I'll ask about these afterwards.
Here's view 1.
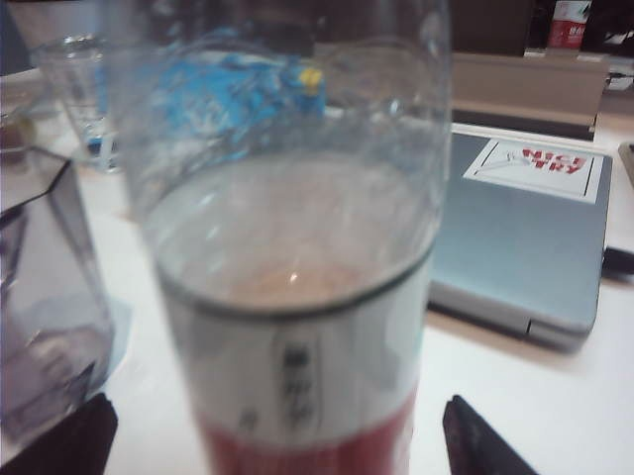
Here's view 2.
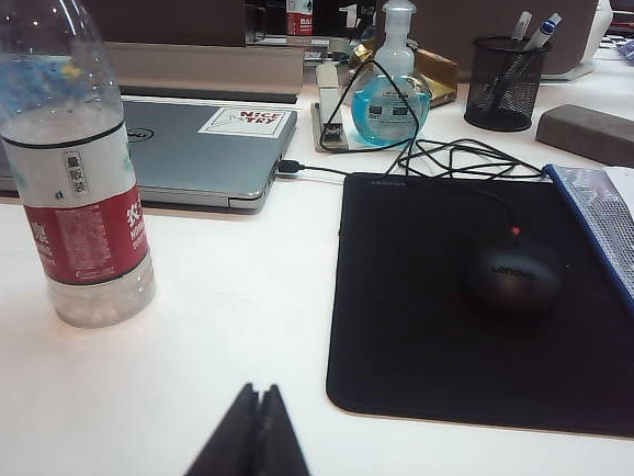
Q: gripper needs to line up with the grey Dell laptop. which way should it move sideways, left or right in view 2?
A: left
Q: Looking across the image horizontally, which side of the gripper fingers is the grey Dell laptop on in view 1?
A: right
